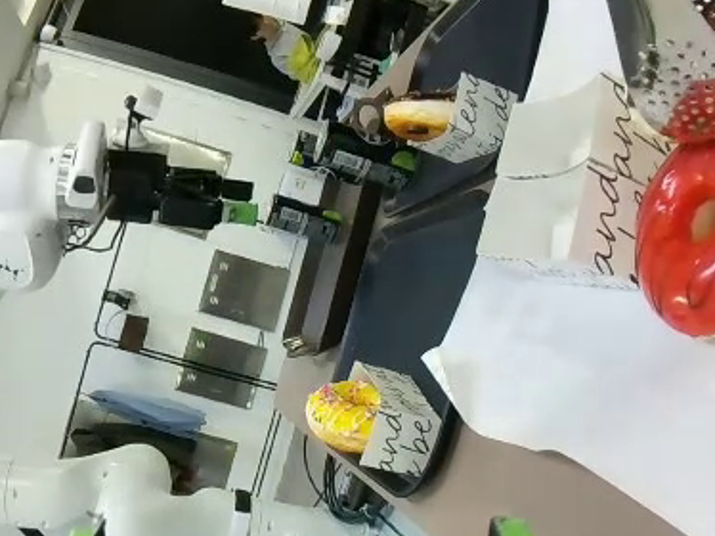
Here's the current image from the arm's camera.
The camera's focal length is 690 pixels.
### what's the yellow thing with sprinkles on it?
It's a donut with yellow icing.

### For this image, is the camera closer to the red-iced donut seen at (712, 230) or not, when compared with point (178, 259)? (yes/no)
yes

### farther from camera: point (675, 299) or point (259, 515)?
point (259, 515)

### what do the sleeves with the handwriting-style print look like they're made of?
They look like they're made of paper or thin card.

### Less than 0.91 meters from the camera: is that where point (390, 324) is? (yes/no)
yes

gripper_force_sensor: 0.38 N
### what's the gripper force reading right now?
The gripper force sensor reads 0.38 N.

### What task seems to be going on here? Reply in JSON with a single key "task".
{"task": "packing donuts into paper sleeves and placing them on trays"}

